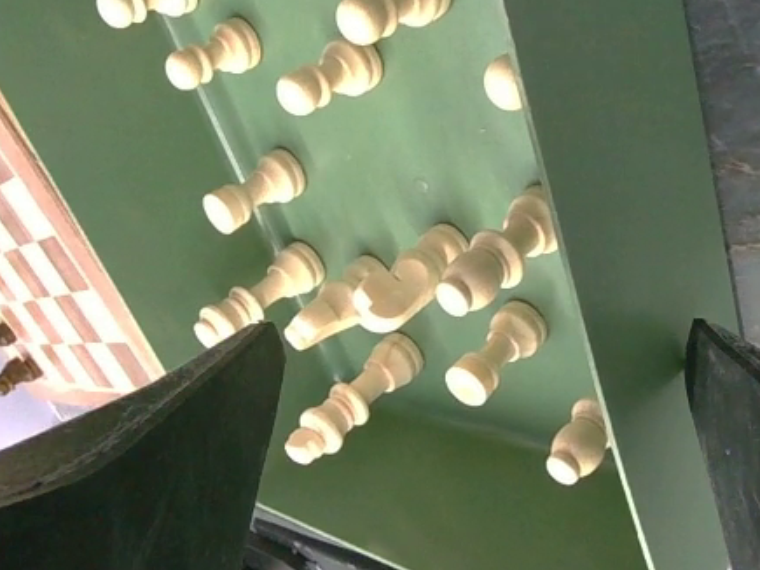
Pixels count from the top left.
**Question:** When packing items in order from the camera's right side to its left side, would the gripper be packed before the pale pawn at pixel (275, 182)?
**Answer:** yes

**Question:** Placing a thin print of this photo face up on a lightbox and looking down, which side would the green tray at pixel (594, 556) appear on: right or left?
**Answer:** right

